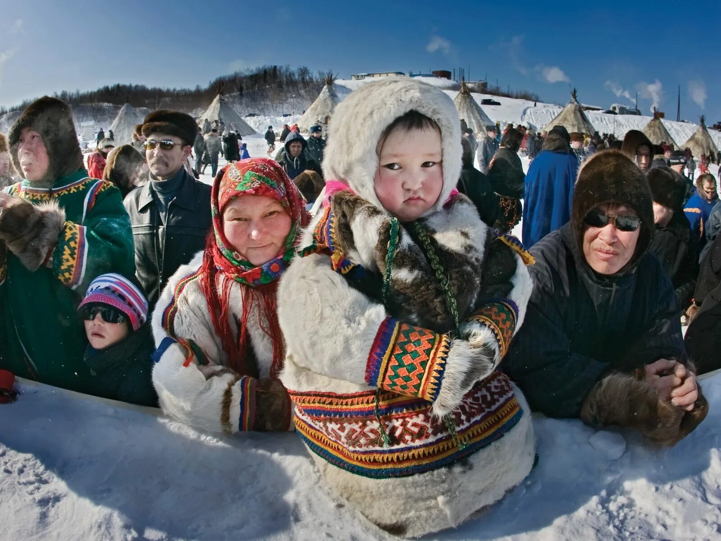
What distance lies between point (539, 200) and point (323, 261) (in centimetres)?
380

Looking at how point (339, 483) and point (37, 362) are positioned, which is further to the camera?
point (37, 362)

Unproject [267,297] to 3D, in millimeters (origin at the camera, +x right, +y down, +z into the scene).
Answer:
(-324, 95, 1800)

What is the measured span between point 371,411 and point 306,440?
1.08ft

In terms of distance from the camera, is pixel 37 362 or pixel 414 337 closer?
pixel 414 337

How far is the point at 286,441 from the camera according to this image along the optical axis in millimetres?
1782

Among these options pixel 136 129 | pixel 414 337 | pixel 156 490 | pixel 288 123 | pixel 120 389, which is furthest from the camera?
pixel 288 123

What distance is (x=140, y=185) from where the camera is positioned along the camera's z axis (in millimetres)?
3839

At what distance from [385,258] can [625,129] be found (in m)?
47.9

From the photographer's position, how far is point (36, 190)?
2.21 m

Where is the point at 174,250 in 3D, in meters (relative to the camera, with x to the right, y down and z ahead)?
(-1.10, -0.12, 3.03)

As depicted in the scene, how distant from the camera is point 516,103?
5001 centimetres

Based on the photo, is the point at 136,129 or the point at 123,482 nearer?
the point at 123,482

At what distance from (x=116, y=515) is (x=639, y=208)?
1.87 meters

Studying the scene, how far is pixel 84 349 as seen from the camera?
2.02 meters

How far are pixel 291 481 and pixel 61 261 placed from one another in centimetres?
118

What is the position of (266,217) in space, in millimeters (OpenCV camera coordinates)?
(-322, -182, 1769)

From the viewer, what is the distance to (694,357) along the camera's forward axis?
244cm

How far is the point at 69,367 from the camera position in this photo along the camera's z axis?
200cm

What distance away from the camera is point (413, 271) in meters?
1.32

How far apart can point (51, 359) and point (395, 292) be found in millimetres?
1471

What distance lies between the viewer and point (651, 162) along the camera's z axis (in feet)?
18.2

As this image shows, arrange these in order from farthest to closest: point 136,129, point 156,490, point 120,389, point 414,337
point 136,129
point 120,389
point 156,490
point 414,337
